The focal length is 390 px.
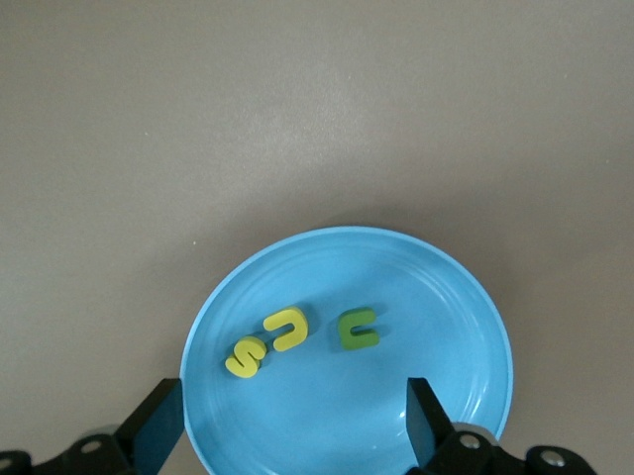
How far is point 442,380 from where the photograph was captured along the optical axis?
0.24 meters

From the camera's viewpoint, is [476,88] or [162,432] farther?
[476,88]

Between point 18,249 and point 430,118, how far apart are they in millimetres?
260

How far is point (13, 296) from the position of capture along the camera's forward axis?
233mm

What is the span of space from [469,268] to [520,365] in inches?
3.02

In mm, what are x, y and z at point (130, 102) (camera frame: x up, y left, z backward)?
(81, 109, -220)

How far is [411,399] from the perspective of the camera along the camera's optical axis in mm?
141

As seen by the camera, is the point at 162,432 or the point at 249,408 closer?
the point at 162,432

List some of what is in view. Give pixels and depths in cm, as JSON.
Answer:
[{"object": "blue plate", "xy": [446, 298], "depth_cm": 23.1}]

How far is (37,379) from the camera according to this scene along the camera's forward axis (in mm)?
242

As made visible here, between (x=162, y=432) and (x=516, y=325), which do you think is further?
(x=516, y=325)

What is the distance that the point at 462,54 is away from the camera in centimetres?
22.3

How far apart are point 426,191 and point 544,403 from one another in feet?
0.55

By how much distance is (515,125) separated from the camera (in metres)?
0.23

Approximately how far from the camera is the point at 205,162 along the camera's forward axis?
22.7cm

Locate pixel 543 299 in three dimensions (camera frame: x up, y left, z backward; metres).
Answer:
(-0.037, -0.145, -0.247)

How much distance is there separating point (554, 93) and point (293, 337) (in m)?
0.21

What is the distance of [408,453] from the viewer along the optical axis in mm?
249
